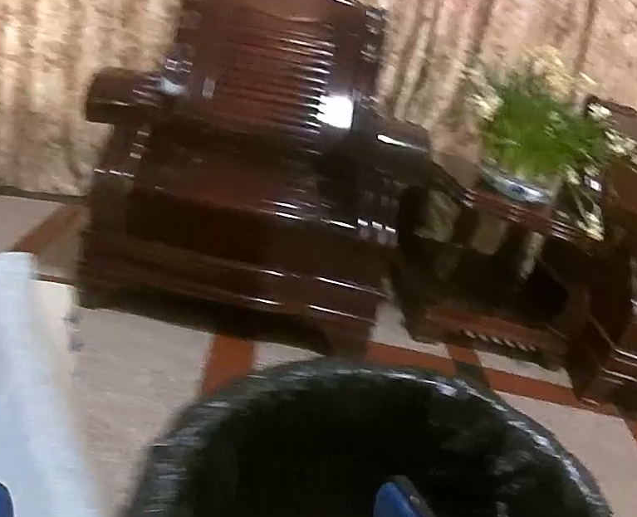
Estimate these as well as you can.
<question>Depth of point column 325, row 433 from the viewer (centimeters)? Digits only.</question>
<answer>37.0</answer>
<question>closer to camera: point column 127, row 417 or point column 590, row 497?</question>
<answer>point column 590, row 497</answer>
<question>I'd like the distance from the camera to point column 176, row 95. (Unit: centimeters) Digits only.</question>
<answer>158.7</answer>
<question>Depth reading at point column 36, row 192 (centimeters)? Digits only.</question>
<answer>190.4</answer>
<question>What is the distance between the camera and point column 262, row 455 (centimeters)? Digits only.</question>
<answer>34.0</answer>
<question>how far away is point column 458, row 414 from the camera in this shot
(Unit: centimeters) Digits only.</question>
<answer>37.8</answer>
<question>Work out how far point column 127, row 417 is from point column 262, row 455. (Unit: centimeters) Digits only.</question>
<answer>70.9</answer>
